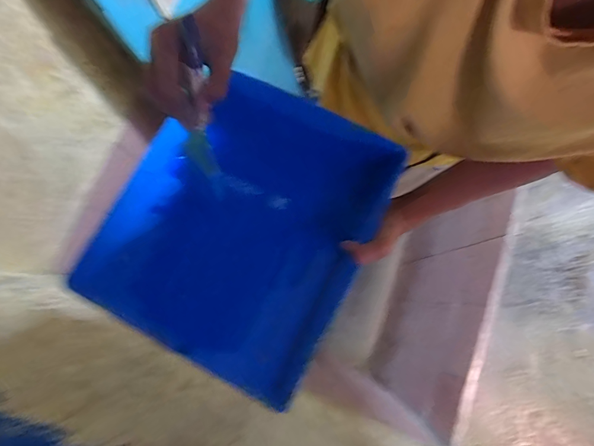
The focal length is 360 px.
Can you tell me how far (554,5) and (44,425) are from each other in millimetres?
530

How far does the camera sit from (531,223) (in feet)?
2.83

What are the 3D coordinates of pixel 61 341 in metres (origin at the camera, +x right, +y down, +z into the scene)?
(-0.376, 0.189, 0.572)

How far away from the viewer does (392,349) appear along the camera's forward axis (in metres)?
1.58

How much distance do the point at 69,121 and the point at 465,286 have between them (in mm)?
1142

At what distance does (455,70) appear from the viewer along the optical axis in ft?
0.97

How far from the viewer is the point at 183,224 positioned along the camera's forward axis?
1.480 feet

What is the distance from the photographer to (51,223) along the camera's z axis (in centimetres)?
88.1

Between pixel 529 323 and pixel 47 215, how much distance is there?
1.11 metres

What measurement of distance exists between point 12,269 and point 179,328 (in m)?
0.63

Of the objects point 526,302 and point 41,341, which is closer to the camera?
point 41,341

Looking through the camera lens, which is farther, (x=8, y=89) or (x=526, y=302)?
(x=526, y=302)

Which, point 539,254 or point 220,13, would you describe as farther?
point 539,254

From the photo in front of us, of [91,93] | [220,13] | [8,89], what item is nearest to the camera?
[220,13]

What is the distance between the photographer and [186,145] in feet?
1.50

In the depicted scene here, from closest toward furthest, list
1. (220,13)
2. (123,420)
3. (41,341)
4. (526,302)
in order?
(220,13), (123,420), (41,341), (526,302)

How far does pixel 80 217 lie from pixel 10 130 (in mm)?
304

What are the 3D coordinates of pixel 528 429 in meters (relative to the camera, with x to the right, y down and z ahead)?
(0.413, 0.367, 0.637)

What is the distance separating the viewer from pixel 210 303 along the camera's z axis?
427 millimetres

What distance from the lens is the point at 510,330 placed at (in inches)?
30.95

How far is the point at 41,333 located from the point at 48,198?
41.7 centimetres

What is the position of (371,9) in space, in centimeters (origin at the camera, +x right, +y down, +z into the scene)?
(6.0, -16.9, 28.4)

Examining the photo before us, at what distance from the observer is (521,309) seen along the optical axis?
2.552ft
